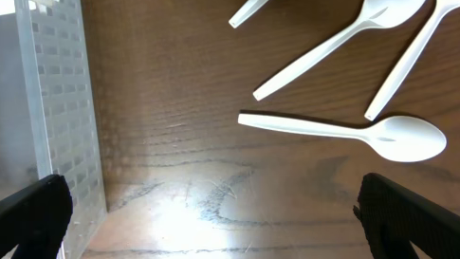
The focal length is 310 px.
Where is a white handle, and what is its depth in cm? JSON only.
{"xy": [408, 59], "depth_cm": 24.4}
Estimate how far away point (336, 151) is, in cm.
25.4
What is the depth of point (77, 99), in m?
0.238
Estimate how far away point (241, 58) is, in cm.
25.7
